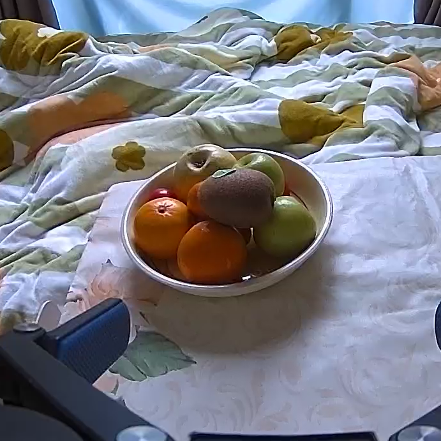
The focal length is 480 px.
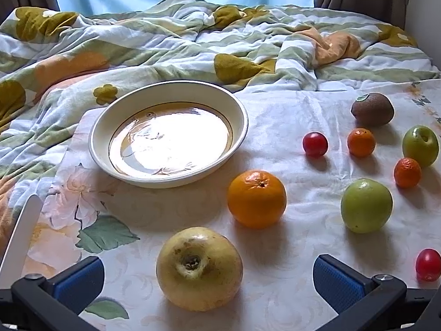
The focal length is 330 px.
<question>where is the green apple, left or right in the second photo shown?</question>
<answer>right</answer>
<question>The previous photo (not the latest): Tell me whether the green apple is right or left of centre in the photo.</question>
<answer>right</answer>
